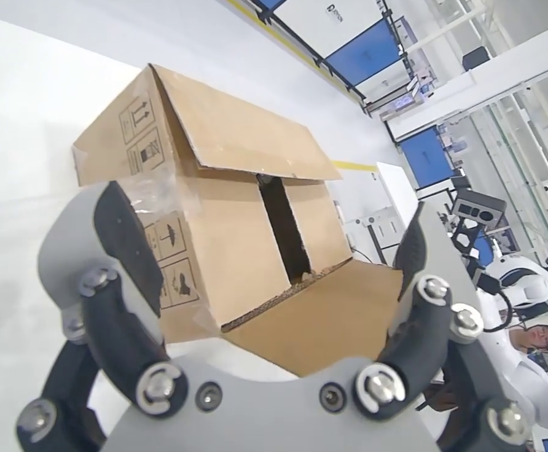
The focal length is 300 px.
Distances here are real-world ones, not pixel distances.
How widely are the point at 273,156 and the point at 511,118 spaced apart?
7.201m

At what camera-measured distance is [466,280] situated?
0.090 m

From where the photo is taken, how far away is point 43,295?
10.76 inches

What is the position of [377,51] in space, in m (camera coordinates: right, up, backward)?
(1.518, 2.547, -3.998)

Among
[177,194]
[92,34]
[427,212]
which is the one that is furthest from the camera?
[92,34]

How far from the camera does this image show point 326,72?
4.125 meters

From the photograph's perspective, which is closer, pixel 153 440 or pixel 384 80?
pixel 153 440

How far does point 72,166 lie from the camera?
1.062 feet

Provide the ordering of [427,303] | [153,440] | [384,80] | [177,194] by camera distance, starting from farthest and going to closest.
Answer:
[384,80]
[177,194]
[427,303]
[153,440]

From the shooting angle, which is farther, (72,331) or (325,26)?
(325,26)

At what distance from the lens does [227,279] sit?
0.798 ft

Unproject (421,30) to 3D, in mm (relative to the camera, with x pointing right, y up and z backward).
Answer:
(2602, 3436, -4727)

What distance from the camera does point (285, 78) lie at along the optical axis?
280.4cm

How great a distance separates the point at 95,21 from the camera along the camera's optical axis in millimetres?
1152

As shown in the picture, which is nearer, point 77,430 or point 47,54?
point 77,430

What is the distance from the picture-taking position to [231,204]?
10.78 inches

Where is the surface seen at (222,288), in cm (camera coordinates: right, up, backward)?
(-4.0, -4.9, -23.7)

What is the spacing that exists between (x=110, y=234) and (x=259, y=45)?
2.963 meters

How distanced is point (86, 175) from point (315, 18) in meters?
3.604

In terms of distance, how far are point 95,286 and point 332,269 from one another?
1.164ft

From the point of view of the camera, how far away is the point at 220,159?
0.802ft

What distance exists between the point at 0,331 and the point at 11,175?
0.144 m

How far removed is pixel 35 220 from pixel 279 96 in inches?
99.67
